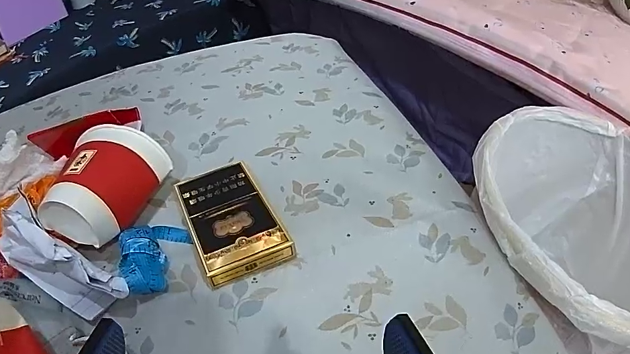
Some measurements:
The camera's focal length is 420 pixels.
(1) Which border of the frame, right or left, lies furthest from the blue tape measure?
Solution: Right
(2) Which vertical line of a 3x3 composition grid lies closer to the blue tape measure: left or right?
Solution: Left
